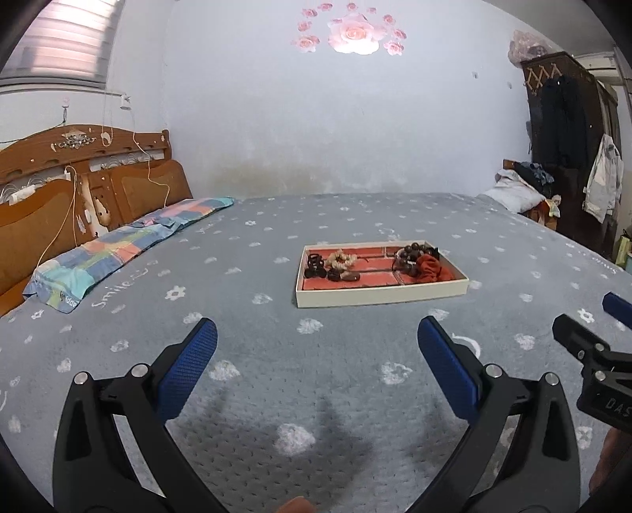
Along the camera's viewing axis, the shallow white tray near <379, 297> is 408 millimetres out.
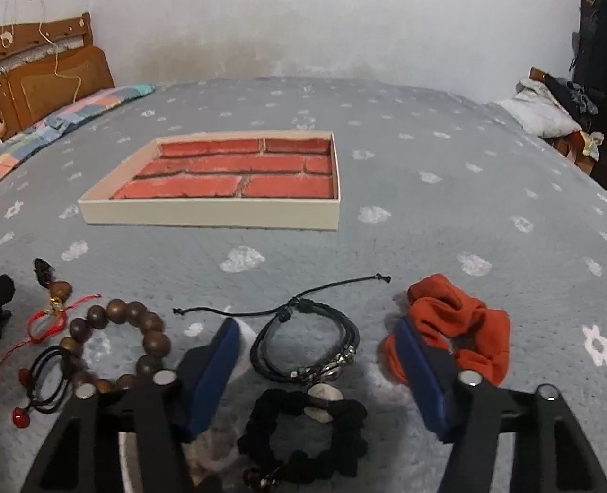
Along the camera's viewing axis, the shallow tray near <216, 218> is 294 millimetres out.
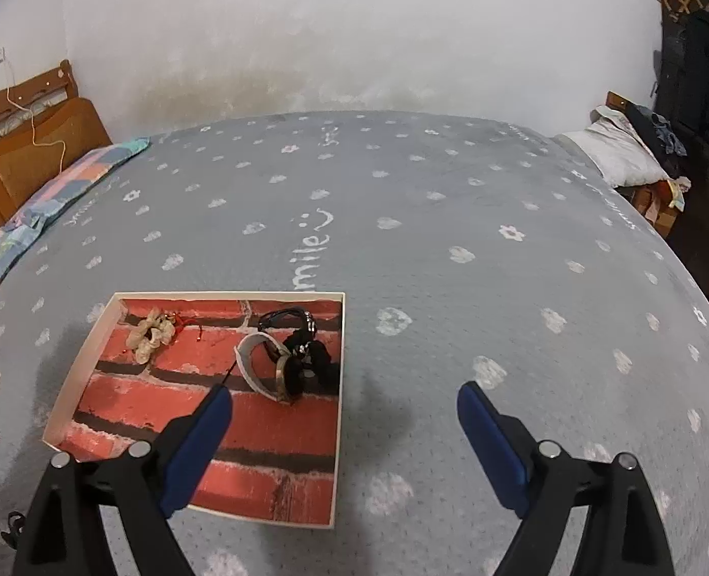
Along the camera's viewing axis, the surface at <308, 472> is 230 millimetres out.
